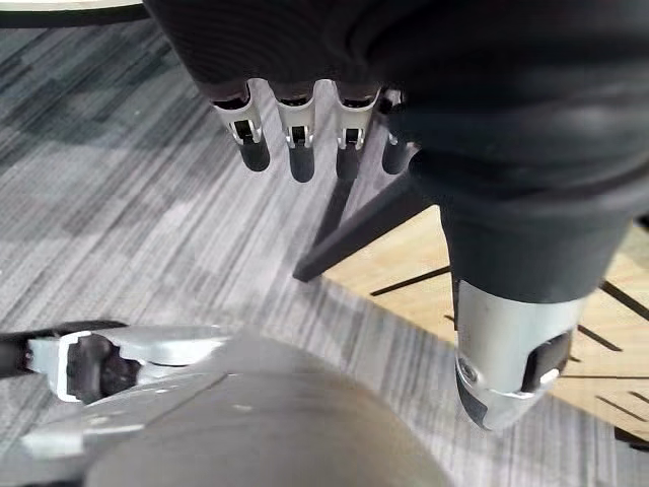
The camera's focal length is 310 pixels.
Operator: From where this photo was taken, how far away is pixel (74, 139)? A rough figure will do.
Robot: 61 cm or so.
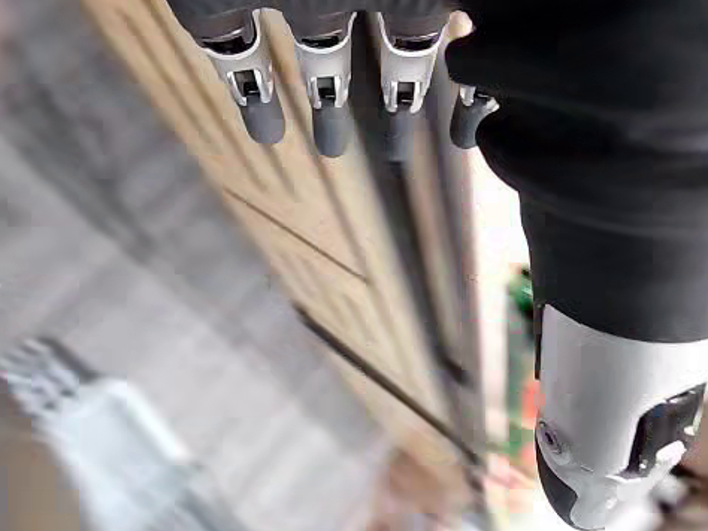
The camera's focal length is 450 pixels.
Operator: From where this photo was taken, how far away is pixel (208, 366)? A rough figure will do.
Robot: 112 cm or so.
